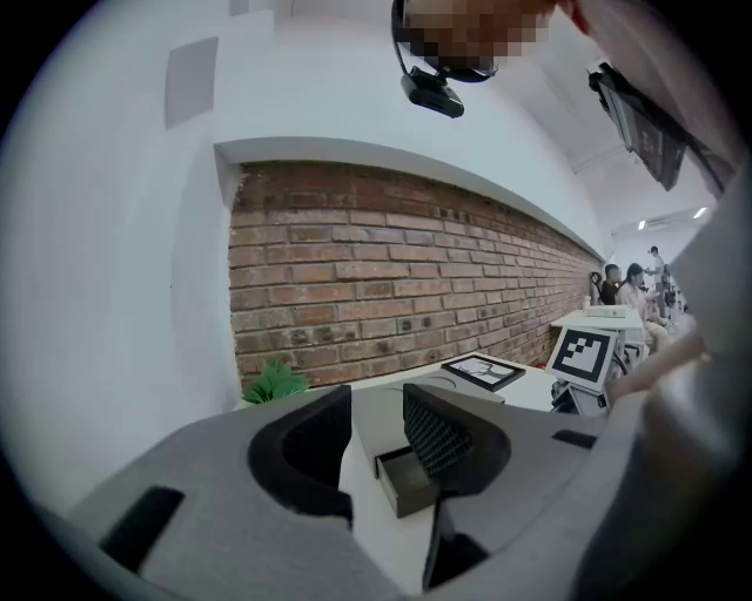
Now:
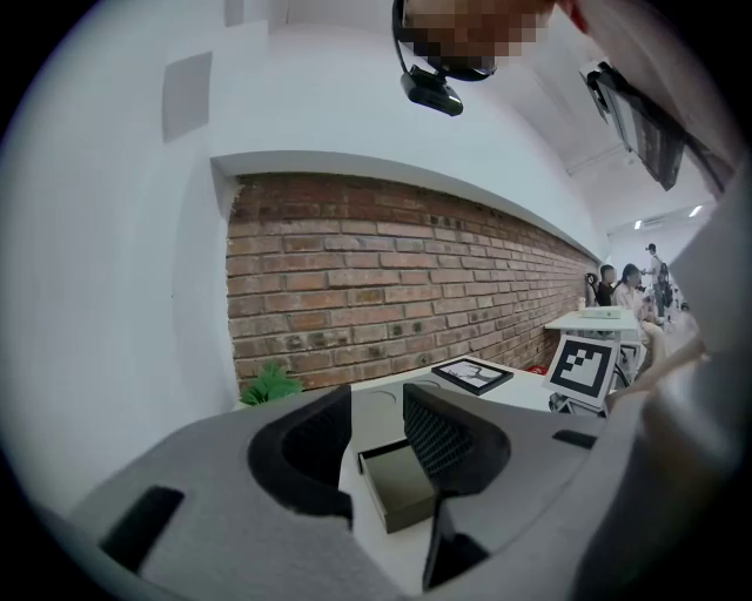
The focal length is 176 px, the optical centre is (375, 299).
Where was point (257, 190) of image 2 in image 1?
[262, 179]
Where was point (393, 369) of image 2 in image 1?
[401, 365]
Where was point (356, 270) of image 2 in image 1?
[365, 262]
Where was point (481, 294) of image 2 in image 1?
[490, 289]
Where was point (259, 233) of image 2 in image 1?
[263, 222]
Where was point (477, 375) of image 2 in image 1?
[489, 371]
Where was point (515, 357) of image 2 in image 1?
[522, 354]
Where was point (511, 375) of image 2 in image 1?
[523, 371]
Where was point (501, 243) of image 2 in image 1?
[509, 239]
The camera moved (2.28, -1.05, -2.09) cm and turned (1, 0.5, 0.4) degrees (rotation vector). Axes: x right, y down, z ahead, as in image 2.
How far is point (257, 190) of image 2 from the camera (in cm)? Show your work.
In image 1: (262, 179)
Lens distortion: too large to triangulate
Depth by eye ≈ 45.7 cm
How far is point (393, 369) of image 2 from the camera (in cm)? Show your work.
In image 1: (401, 365)
Lens distortion: small
Without the rotation = (401, 365) rotated by (-1, -0.5, -0.4) degrees = (400, 368)
Shift in x = 400 − 393 = 7 px, too small to triangulate
Depth by eye ≈ 56.3 cm
